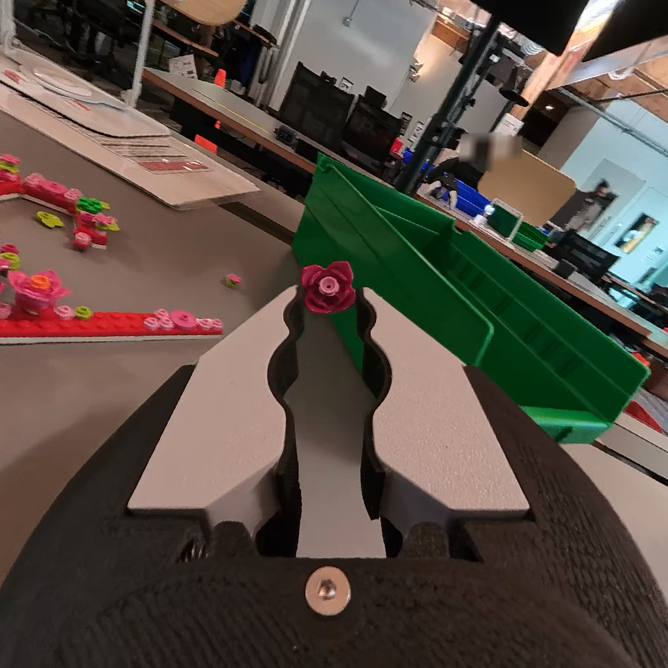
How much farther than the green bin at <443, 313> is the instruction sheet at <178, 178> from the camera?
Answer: About 20.2 cm.
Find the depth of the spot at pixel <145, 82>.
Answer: About 429.6 cm.
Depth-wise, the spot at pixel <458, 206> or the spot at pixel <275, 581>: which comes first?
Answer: The spot at pixel <275, 581>.
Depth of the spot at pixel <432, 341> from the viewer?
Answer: About 10.5 cm.
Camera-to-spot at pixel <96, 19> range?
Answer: About 323.2 cm.
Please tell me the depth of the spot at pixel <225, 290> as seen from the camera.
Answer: About 29.8 cm.
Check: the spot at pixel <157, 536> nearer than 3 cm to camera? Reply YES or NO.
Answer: NO.
